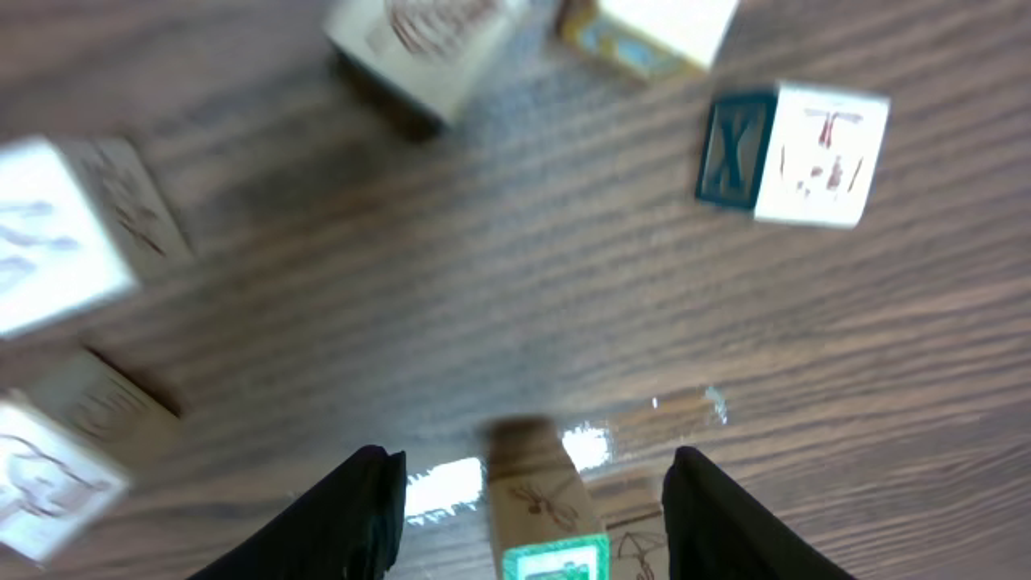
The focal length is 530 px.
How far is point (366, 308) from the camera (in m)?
0.146
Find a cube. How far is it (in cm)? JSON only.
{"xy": [796, 134], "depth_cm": 12.6}
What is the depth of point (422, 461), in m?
0.161
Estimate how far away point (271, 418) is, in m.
0.149
